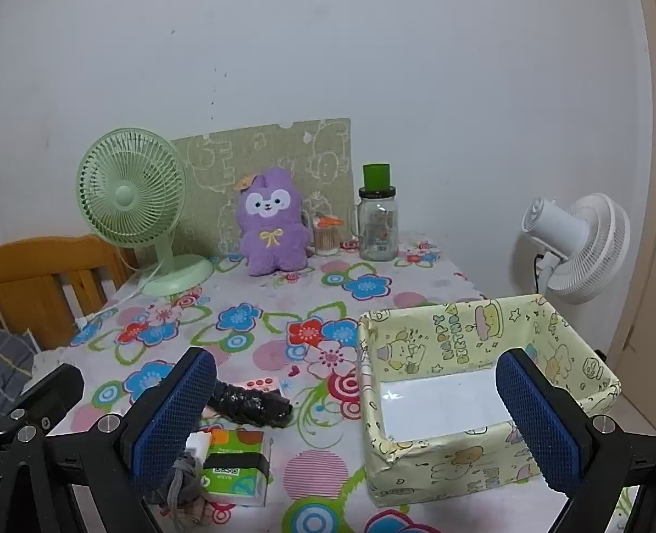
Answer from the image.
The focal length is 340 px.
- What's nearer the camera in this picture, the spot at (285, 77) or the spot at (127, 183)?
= spot at (127, 183)
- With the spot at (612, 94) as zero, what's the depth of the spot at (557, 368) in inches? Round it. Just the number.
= -16
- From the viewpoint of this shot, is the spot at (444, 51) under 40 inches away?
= yes
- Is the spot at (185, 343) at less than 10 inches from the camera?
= no
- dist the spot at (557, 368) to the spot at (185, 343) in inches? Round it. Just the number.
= 18
